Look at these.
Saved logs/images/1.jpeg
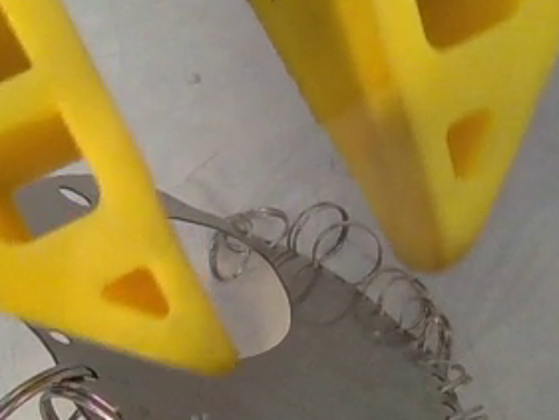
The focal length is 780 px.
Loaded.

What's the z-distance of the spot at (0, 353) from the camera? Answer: About 24.8 cm
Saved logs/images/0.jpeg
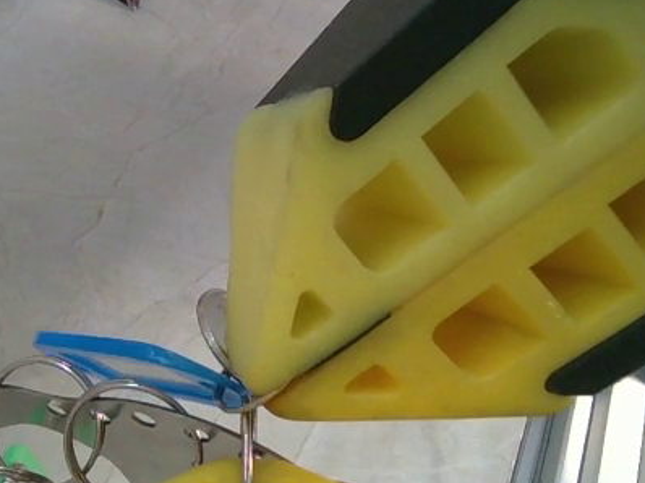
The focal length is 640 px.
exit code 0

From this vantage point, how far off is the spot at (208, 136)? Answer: About 36.3 cm
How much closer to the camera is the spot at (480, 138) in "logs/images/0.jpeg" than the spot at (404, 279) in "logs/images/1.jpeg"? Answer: 19.7 cm
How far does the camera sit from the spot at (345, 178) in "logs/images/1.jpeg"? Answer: About 28.5 cm
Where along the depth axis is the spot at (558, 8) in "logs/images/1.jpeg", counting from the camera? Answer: About 7.6 cm
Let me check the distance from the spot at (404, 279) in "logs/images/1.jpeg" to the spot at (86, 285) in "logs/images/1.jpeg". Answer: About 20.9 cm
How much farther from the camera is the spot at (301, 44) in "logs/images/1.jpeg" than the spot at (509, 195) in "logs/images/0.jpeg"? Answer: 2.2 cm
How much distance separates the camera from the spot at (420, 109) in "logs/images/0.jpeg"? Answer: About 6.6 cm
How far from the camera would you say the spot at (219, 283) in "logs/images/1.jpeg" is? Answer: About 26.4 cm
